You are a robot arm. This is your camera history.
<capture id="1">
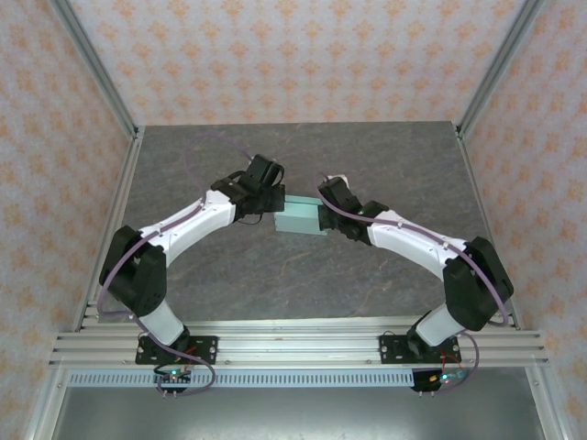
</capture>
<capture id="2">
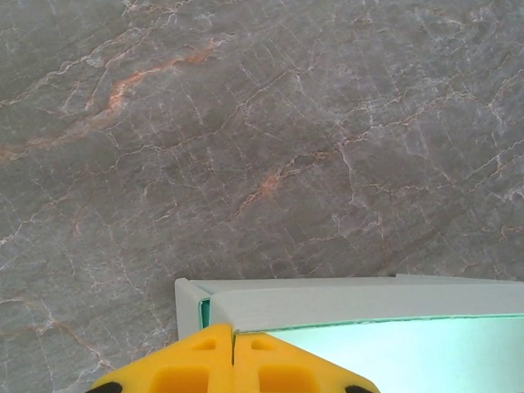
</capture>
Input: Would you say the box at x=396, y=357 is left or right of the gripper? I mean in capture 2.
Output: Right.
